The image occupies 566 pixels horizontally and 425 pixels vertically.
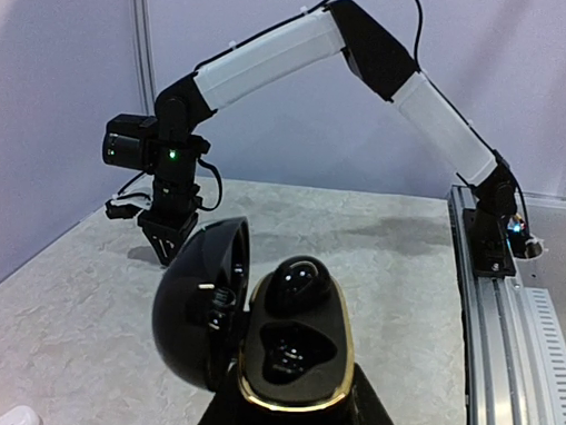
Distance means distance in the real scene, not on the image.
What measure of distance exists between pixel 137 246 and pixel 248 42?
39.6 centimetres

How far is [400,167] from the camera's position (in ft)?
2.549

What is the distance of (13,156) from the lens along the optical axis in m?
0.548

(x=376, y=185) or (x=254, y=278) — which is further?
(x=376, y=185)

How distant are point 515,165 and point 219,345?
80.0 centimetres

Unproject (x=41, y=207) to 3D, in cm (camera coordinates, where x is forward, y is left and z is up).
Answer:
(62.6, 46.2, 0.2)

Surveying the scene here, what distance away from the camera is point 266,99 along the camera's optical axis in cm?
80.5

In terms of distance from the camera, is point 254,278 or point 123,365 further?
point 254,278

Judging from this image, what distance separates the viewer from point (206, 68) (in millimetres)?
411

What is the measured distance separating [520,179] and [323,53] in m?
0.560

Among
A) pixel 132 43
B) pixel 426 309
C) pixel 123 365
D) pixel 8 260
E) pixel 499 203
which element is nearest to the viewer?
pixel 123 365

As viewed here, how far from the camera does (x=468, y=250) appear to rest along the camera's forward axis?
0.555 metres

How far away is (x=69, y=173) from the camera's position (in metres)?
0.685

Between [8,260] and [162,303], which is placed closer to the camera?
[162,303]

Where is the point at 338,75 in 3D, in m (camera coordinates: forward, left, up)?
(0.728, -0.112, 0.278)

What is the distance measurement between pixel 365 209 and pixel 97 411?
55.1 centimetres

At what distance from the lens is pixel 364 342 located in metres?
0.422

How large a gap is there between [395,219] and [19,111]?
0.705m

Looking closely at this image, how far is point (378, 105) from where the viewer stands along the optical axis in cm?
73.0

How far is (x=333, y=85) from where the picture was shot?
74.2 cm

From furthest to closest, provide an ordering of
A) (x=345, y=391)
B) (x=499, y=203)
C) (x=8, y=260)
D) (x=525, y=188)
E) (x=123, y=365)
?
1. (x=525, y=188)
2. (x=8, y=260)
3. (x=499, y=203)
4. (x=123, y=365)
5. (x=345, y=391)

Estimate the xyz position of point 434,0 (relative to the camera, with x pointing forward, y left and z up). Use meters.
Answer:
(0.596, -0.285, 0.395)

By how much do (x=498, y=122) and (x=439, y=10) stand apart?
25.3cm
